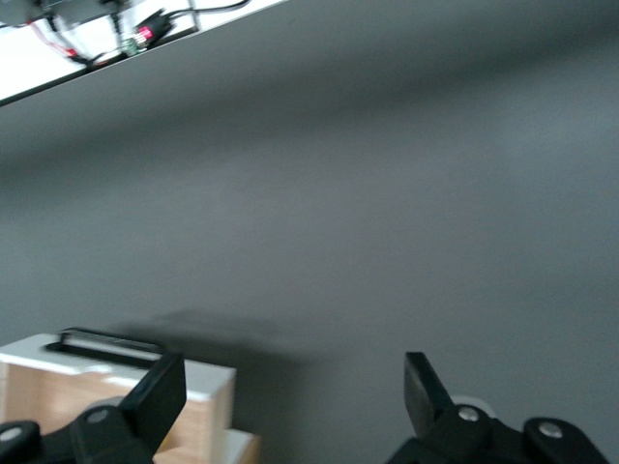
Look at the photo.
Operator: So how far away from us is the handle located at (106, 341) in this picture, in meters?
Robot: about 0.531 m
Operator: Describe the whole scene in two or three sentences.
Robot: A plain grey surface fills most of the view, with black gripper fingers reaching in at the lower left and lower right. Behind the left finger is a light wooden box-like object with a white face and a black handle. At the upper left, beyond the edge of the grey surface, dark cables and some electronic-looking parts lie against a bright white background.
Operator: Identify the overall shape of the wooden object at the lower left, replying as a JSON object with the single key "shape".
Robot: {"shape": "rectangular box"}
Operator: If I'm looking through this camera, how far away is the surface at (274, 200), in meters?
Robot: about 0.589 m
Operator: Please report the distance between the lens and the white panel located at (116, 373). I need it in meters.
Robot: about 0.476 m
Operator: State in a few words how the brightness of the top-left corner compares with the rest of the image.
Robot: Much brighter, nearly washed out
